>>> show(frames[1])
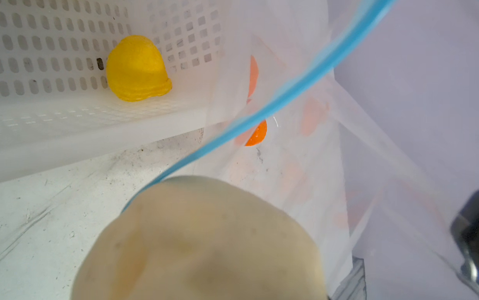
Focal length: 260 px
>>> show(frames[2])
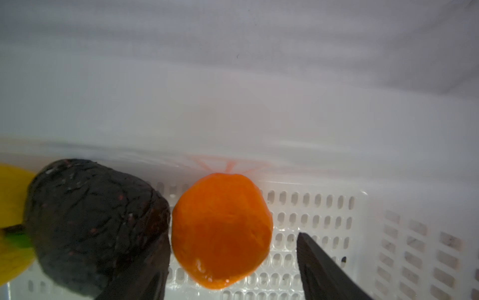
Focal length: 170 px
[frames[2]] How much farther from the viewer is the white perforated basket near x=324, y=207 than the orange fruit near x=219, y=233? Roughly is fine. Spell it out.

forty-nine millimetres

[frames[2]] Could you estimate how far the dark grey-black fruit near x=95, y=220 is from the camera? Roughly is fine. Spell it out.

seventy-six millimetres

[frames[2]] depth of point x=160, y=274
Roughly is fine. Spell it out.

eighty-three millimetres

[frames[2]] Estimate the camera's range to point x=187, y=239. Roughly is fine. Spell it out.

eighty-eight millimetres

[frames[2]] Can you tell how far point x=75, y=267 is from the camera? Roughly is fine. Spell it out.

seventy-five millimetres

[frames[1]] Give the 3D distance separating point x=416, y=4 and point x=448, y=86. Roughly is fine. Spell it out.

one hundred eighty-three millimetres

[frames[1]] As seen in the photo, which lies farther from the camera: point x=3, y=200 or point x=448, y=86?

point x=448, y=86

